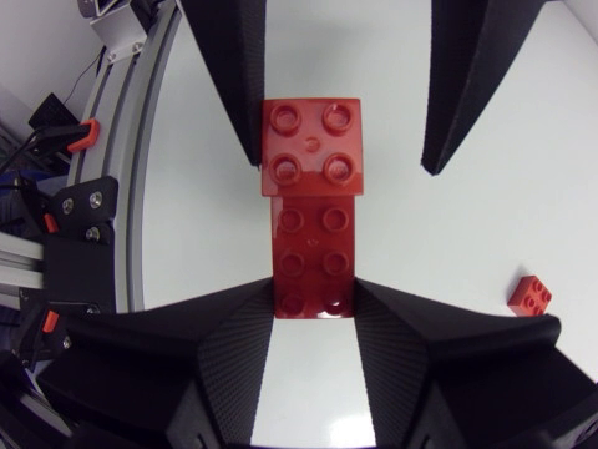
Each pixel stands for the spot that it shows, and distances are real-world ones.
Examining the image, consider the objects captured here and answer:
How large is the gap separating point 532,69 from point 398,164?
10.96 inches

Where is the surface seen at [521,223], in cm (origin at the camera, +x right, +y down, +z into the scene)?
(20.2, 0.2, 20.1)

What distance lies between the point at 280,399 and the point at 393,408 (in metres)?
0.165

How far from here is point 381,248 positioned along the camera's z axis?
0.684 ft

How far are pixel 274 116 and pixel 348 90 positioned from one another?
0.188m

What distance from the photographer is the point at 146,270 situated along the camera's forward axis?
0.219 meters

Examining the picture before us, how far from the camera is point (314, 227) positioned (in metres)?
0.105

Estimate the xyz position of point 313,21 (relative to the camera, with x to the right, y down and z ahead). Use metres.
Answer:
(0.013, -0.236, 0.271)

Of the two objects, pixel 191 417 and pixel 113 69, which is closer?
pixel 191 417

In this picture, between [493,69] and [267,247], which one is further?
[267,247]

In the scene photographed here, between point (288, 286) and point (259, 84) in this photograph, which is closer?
point (259, 84)

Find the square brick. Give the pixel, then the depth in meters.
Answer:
[313,142], 0.088 meters

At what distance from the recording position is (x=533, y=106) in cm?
22.7

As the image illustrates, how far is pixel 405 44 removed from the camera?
0.835 feet

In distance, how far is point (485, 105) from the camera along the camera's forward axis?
0.064 m

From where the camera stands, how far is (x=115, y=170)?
19.9cm

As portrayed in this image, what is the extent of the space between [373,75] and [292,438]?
1.095 ft

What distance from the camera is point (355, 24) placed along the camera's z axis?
10.47 inches
